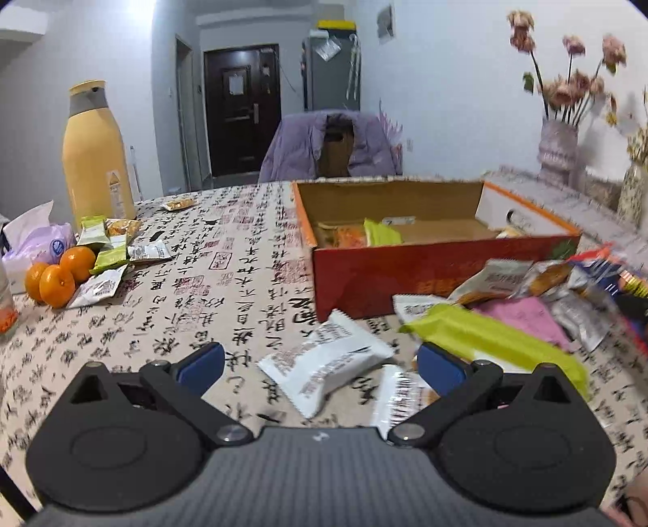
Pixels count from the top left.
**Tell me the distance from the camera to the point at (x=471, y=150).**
1284 millimetres or so.

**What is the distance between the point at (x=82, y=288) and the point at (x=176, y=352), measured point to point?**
~196 millimetres

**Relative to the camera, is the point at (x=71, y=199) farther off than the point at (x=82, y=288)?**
Yep.

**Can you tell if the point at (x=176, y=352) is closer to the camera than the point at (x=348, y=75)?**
Yep.

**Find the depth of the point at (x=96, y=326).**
245 millimetres, roughly.

